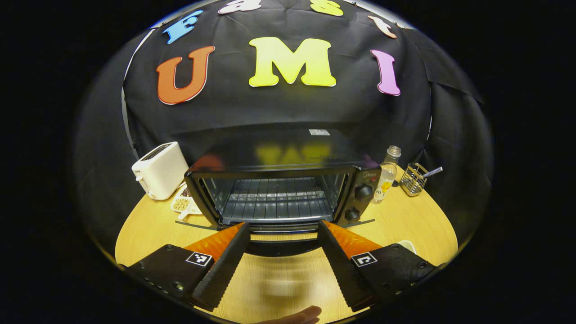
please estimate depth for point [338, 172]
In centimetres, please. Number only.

19.3

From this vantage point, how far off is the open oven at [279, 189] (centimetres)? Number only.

35.3

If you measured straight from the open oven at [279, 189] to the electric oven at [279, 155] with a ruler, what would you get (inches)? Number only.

6.0

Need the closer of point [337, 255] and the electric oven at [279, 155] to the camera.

point [337, 255]

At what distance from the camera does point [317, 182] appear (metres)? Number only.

0.365

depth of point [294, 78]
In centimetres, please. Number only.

44.8

